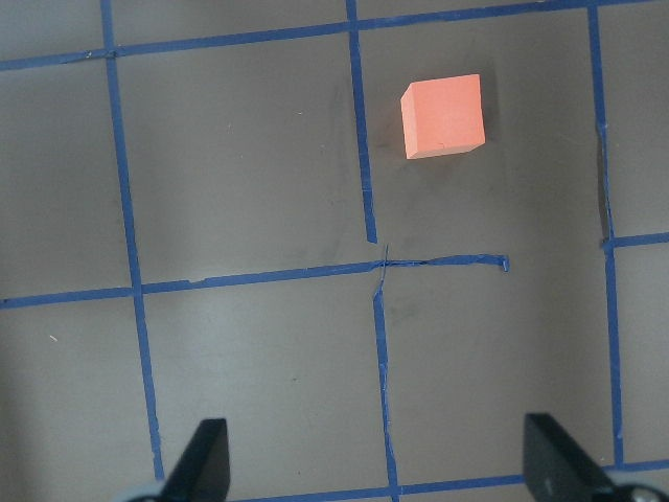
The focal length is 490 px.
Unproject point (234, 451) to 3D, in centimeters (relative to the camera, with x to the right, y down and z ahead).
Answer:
(-10.6, 20.8, 50.8)

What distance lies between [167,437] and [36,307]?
0.191 meters

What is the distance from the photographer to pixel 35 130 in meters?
0.488

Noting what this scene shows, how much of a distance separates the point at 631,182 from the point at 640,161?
0.87 inches

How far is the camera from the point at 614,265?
1.607ft

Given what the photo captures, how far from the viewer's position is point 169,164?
0.489 meters

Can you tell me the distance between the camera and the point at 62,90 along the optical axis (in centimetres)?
48.5

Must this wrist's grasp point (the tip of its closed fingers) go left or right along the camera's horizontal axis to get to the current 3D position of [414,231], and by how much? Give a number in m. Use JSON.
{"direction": "right", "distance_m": 0.067}

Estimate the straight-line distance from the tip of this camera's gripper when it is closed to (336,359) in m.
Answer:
0.344

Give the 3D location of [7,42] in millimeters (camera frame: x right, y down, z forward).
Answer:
(-329, -211, 482)

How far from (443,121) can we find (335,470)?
36.5 centimetres

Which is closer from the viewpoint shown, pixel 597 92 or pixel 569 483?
pixel 569 483

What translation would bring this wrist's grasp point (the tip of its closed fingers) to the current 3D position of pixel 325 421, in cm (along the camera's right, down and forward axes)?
(-2.3, 11.8, 34.4)

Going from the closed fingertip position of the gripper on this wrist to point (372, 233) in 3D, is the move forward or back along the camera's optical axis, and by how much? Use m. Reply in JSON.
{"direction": "forward", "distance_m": 0.331}

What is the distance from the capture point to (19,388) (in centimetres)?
50.6

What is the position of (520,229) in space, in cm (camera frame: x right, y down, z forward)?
(18.6, -2.3, 48.9)

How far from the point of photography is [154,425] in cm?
50.6

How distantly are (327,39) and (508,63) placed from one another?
7.10 inches

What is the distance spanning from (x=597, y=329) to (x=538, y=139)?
20.3 centimetres

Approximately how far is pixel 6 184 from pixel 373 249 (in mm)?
379

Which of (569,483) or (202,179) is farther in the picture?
(202,179)

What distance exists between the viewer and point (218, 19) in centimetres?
47.8

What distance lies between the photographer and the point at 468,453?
1.655 feet

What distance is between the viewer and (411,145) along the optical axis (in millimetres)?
458
